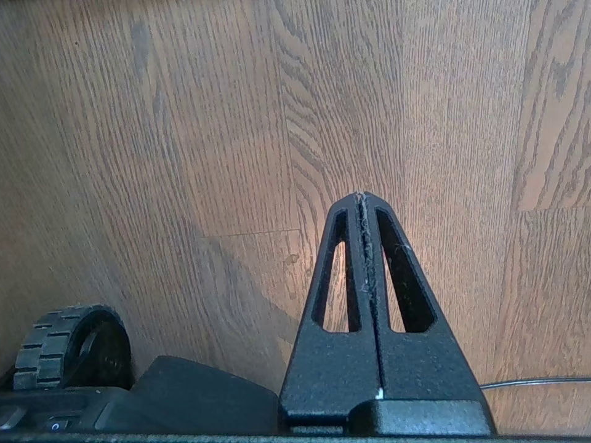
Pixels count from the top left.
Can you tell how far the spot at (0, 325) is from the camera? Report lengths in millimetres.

574 millimetres

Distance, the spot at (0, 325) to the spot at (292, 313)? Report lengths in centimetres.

40.2 centimetres

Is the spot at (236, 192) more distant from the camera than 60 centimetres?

no

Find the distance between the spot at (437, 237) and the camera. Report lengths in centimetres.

46.1 centimetres

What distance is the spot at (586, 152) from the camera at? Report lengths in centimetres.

40.9 centimetres

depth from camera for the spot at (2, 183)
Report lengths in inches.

19.2 inches

